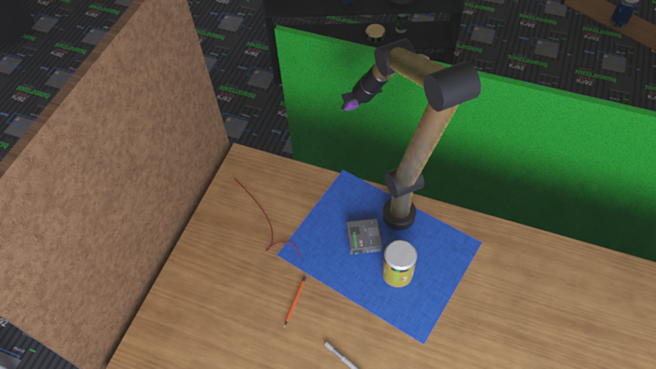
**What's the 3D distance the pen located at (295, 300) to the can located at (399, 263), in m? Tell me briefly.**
~0.27 m

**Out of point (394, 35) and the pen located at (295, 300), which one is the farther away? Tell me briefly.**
Point (394, 35) is further away.

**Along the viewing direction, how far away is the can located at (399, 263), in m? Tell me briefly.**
1.26 m.

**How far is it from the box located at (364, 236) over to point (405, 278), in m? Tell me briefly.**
Somewhere around 0.15 m.

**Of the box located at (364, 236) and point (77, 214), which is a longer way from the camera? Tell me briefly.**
The box located at (364, 236), I'd say.

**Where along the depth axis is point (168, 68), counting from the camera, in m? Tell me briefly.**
Approximately 1.21 m.

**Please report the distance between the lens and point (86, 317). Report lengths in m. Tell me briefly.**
1.17 m, roughly.

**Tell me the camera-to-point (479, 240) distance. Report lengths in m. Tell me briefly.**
About 1.41 m from the camera.

